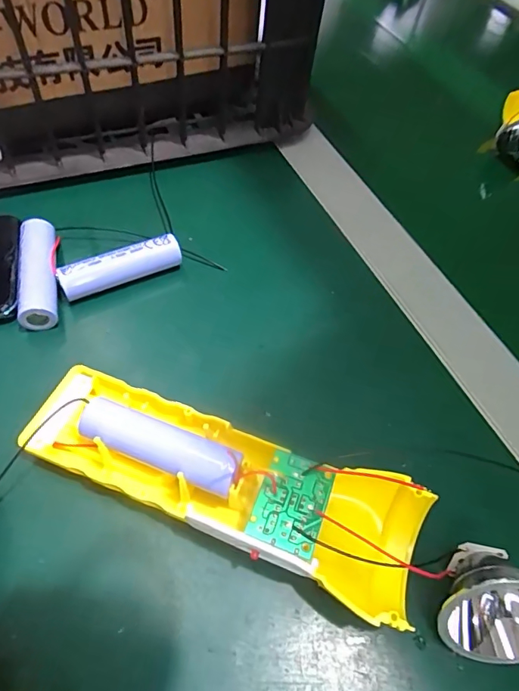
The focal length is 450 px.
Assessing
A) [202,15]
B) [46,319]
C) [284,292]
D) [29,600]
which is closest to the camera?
[29,600]

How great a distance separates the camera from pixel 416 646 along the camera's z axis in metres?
0.169

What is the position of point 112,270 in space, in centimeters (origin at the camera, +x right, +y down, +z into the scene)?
(-8.0, -4.1, 24.2)

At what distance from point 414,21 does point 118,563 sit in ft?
3.528

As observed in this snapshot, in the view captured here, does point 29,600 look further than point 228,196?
No

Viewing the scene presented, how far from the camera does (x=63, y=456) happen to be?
0.613 ft

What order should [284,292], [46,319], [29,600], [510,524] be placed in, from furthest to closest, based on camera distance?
[284,292] → [46,319] → [510,524] → [29,600]

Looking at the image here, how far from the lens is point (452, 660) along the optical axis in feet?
0.548

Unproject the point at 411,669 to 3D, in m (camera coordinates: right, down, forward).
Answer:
(0.056, 0.120, 0.165)

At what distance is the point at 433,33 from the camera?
842 millimetres

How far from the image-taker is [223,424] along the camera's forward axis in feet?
0.621

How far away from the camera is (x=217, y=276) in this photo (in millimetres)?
266

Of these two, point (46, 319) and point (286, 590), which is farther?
point (46, 319)

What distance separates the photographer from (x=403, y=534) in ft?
0.579

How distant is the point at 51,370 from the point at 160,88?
0.686 feet

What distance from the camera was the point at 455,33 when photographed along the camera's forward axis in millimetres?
801

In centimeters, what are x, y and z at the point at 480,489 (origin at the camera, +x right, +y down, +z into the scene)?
(10.2, 6.7, 20.6)

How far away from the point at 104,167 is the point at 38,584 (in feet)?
0.814

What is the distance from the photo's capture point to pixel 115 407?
182mm

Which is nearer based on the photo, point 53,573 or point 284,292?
point 53,573

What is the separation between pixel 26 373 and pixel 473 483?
222mm

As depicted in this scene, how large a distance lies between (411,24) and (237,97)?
2.588 feet

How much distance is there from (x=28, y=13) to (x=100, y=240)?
125 millimetres
